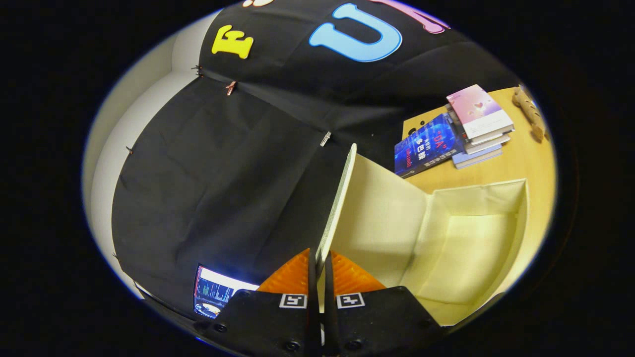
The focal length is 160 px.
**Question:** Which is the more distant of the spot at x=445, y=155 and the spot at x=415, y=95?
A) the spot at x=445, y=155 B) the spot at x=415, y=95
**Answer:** B)

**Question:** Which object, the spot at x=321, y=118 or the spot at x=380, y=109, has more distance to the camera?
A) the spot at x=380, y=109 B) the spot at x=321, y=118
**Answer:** B)

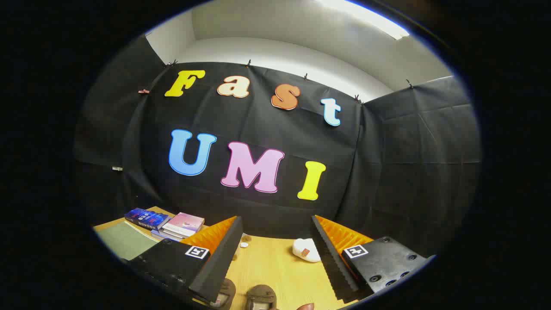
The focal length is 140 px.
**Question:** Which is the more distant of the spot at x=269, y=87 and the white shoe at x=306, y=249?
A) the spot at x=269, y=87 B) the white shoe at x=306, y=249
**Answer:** A)

